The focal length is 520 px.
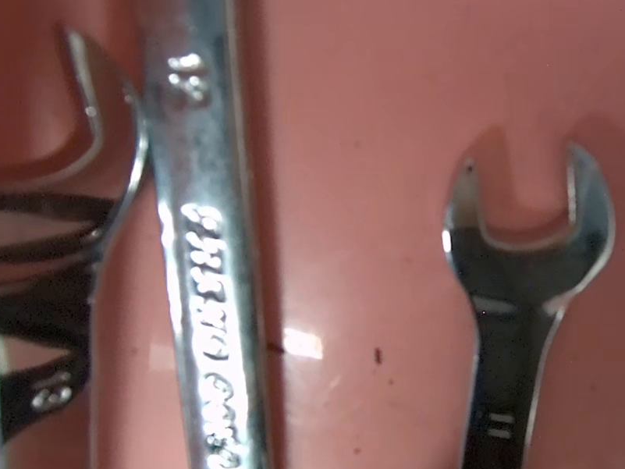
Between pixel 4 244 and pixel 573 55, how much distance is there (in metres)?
0.076

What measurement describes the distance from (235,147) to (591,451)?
0.067 m

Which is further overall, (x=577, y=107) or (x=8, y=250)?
(x=8, y=250)

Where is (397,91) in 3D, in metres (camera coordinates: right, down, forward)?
(0.011, -0.017, 0.066)

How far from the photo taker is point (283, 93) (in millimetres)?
70

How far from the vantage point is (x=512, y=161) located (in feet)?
0.211

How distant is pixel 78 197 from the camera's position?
79mm

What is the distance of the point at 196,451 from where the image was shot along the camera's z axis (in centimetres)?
8.8

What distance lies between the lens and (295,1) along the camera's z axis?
67 millimetres

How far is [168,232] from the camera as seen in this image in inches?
3.06

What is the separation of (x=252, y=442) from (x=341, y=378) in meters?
0.017

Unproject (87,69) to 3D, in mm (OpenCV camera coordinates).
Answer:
(-26, -19, 76)

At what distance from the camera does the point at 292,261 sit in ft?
0.252

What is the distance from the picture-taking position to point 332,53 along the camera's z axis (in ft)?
0.220

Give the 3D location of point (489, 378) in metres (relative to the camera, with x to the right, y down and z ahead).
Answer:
(0.026, 0.020, 0.073)

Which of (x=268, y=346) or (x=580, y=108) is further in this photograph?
(x=268, y=346)

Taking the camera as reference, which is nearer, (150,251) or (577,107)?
(577,107)

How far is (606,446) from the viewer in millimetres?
73

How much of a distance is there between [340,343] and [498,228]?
29mm

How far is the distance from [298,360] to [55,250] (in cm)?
3.5
